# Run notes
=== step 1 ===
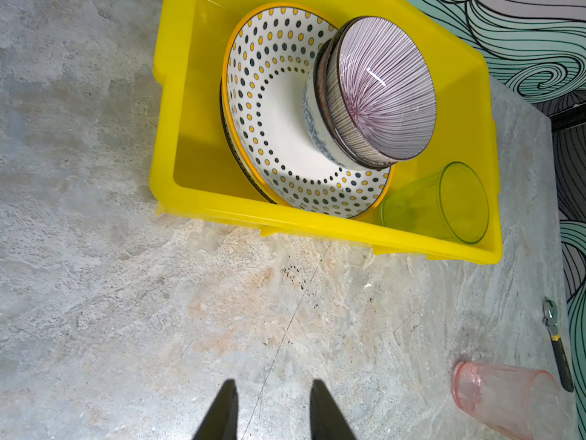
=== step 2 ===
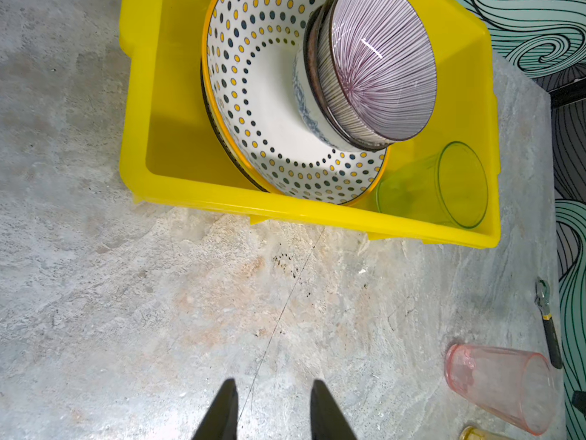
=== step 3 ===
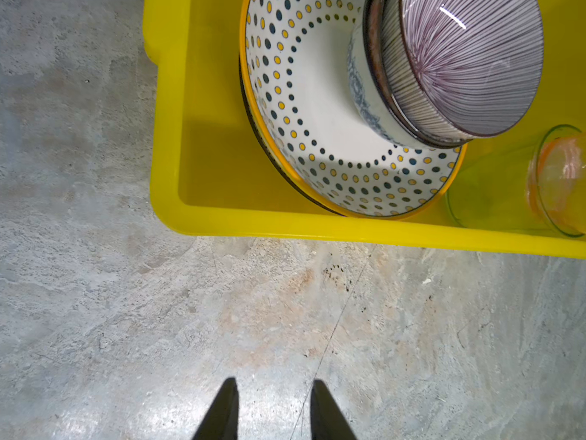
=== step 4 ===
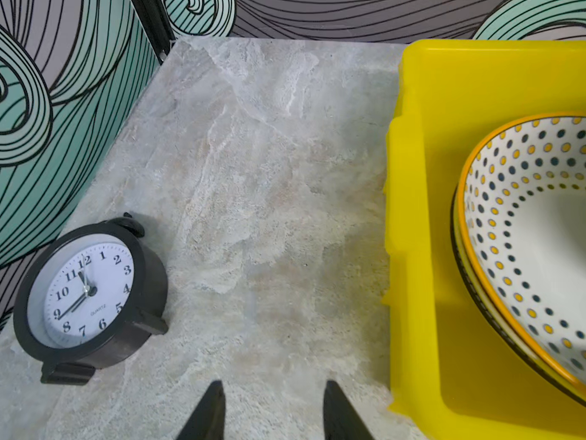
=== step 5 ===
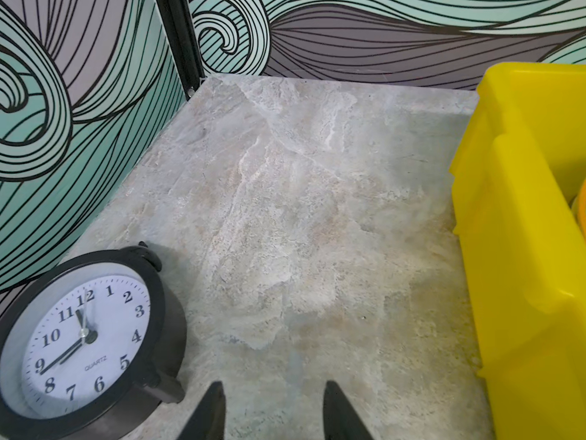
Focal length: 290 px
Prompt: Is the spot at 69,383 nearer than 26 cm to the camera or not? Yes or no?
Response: Yes.

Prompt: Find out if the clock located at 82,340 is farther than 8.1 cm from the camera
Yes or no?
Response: Yes.

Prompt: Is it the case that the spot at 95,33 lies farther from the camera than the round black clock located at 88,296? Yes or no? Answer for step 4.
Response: Yes.

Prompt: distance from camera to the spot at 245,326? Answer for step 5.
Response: Roughly 19.8 cm.

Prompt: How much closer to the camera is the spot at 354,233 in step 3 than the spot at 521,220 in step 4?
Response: 5.8 cm.

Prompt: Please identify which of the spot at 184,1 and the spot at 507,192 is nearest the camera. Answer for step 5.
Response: The spot at 507,192.

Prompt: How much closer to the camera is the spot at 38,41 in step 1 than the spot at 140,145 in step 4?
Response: 10.6 cm.

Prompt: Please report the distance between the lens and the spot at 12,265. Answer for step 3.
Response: Roughly 17.5 cm.

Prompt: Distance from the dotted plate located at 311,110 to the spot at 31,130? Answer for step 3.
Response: Roughly 19.6 cm.

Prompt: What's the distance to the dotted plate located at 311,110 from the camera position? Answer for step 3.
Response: Roughly 22.3 cm.

